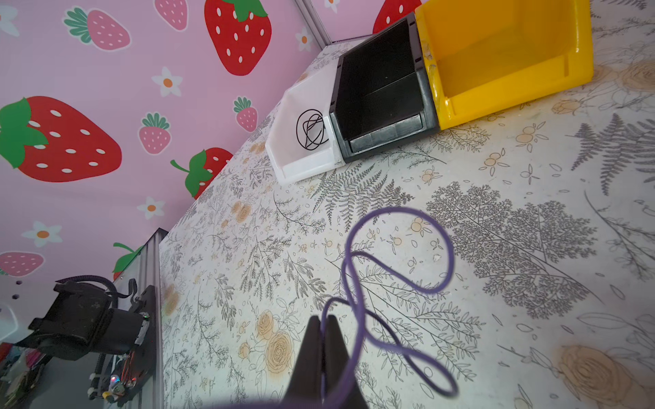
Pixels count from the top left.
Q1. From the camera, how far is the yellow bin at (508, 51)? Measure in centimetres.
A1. Depth: 29.0cm.

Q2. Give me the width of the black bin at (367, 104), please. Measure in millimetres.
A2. I'd say 118mm.

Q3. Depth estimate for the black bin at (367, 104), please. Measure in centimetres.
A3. The depth is 40.3cm.

